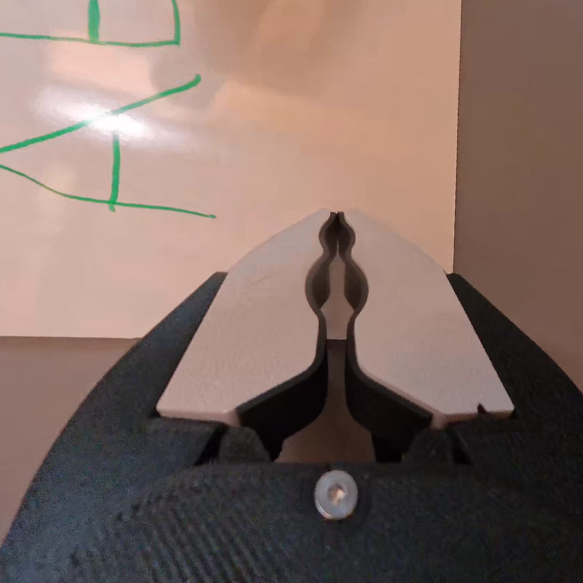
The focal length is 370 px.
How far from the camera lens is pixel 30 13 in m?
0.138

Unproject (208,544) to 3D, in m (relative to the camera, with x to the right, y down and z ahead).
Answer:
(-0.009, 0.030, 0.052)

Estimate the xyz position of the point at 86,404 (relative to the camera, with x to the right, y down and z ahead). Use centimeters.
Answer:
(-3.5, 1.8, 7.4)

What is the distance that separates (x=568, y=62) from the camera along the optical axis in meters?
0.133

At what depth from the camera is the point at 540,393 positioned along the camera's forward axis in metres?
0.065

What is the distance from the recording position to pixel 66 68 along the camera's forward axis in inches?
5.54

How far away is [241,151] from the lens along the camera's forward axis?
14.3 centimetres

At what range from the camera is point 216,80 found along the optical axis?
5.49 inches

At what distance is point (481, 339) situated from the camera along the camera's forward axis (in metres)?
0.075

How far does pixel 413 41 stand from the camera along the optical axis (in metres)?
0.134

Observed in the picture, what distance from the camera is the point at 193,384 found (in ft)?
0.244

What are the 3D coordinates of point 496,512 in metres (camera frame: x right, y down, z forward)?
(0.027, 0.028, 0.050)
